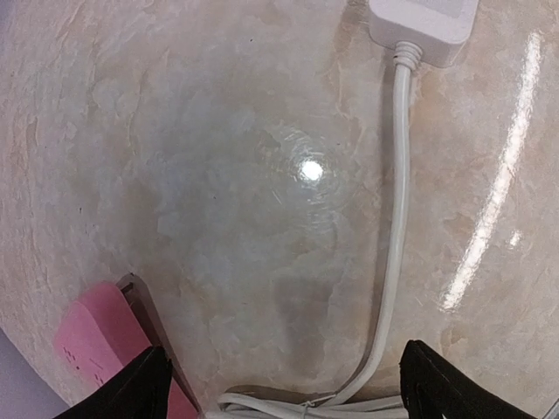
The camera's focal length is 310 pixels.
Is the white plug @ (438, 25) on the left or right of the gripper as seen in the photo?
Right
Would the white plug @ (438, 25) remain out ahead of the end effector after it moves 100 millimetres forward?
No
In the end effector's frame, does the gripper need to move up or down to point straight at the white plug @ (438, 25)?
Up
